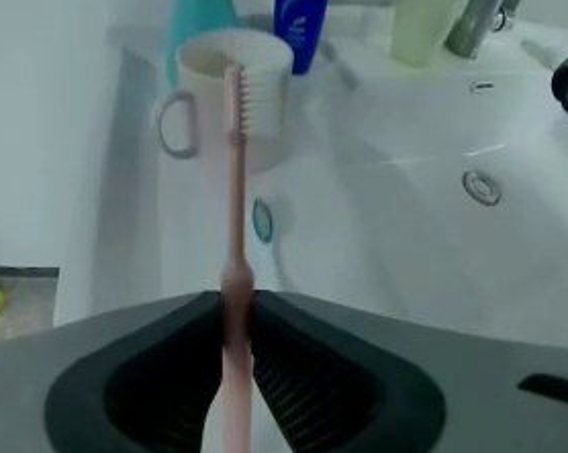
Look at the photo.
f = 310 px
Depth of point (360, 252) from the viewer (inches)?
8.7 inches
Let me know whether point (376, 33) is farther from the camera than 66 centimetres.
No
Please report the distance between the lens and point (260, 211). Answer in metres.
0.215 metres
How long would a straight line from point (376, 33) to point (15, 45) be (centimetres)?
50.2 centimetres
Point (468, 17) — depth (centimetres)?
34.2 centimetres
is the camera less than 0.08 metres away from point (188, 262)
No
